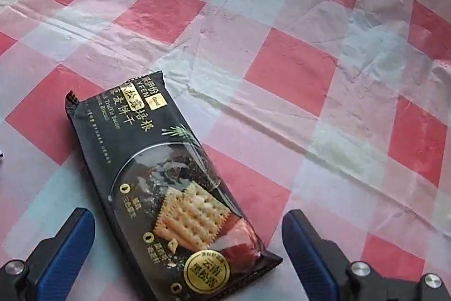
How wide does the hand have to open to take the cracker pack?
about 5.3 cm
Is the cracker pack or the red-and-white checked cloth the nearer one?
the cracker pack
